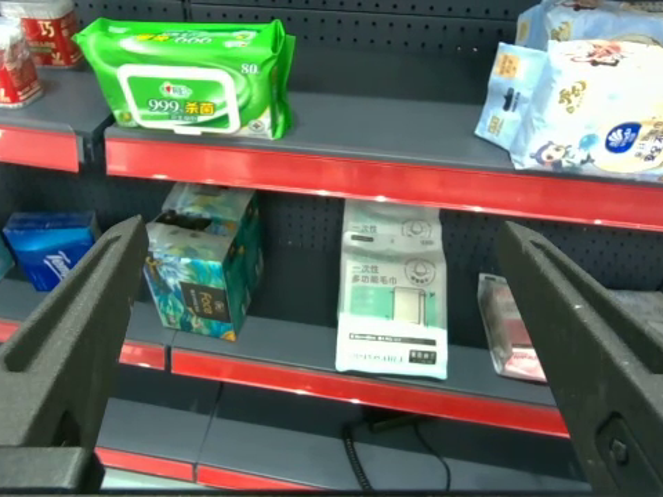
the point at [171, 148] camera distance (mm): 468
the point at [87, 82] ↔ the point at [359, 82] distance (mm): 342
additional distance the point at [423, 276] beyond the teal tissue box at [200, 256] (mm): 129
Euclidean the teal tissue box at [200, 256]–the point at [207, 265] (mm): 17
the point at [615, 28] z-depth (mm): 499
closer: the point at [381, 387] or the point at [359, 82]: point at [359, 82]
